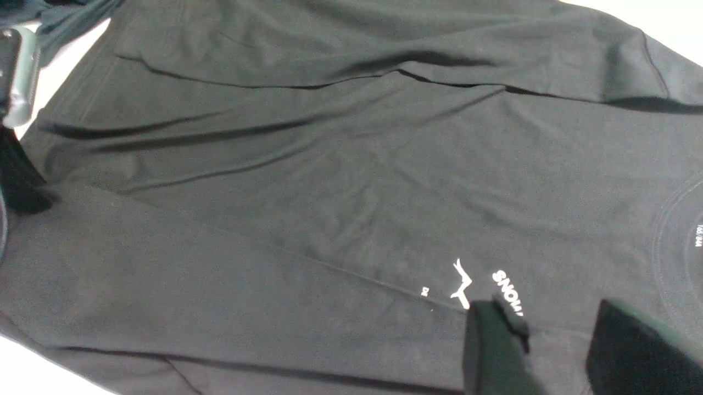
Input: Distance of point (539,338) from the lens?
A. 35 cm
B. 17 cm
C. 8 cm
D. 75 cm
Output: A
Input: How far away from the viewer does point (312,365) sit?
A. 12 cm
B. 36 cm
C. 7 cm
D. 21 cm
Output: B
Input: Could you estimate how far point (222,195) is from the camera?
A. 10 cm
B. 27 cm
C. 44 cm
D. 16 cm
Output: C
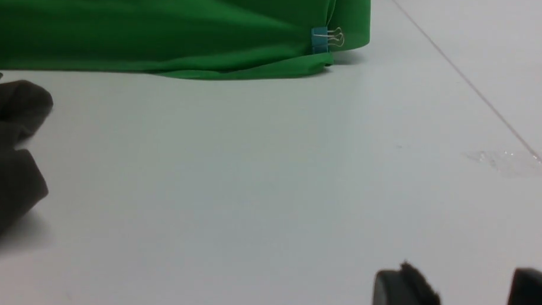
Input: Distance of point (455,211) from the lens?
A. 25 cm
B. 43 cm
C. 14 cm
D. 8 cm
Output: B
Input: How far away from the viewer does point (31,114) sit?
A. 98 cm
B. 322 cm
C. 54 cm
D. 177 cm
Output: C
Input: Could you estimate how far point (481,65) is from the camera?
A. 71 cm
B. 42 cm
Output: A
